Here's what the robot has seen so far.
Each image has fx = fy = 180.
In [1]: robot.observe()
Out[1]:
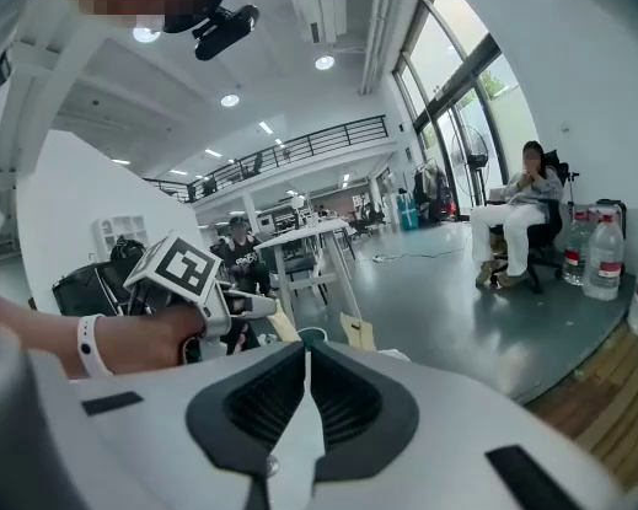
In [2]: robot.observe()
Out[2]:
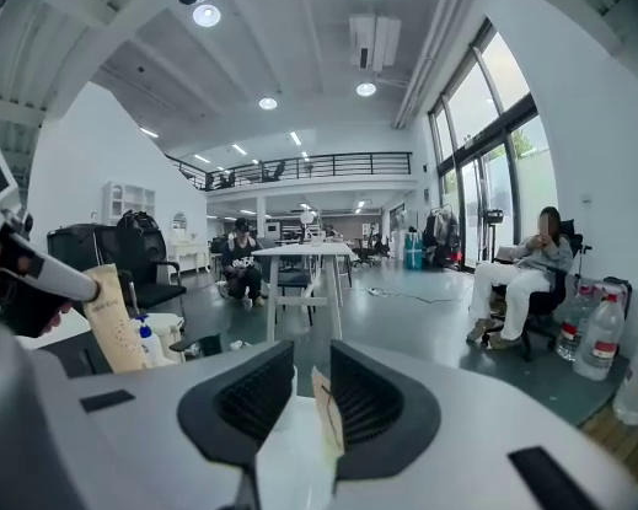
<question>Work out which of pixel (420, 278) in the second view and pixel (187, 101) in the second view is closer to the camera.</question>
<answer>Comparing pixel (420, 278) in the second view with pixel (187, 101) in the second view, the nearer to the camera is pixel (420, 278) in the second view.</answer>
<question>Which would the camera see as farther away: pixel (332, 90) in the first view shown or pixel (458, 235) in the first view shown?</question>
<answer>Of the pair pixel (332, 90) in the first view shown and pixel (458, 235) in the first view shown, the one farther out is pixel (332, 90) in the first view shown.</answer>
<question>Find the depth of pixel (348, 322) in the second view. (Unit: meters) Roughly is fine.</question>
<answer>The depth of pixel (348, 322) in the second view is 1.7 m.</answer>
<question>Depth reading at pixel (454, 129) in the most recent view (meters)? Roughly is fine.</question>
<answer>Pixel (454, 129) in the most recent view sits 3.1 m from the camera.</answer>
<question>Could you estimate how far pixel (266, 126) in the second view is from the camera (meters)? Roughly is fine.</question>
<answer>Pixel (266, 126) in the second view is at a depth of 5.3 m.</answer>
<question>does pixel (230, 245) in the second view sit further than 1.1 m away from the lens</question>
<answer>yes</answer>
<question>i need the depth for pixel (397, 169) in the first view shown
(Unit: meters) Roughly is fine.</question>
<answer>The picture puts pixel (397, 169) in the first view shown at a depth of 5.2 m.</answer>
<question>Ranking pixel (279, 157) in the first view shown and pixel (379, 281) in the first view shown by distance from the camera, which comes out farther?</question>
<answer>As for pixel (279, 157) in the first view shown and pixel (379, 281) in the first view shown, the farther away is pixel (279, 157) in the first view shown.</answer>
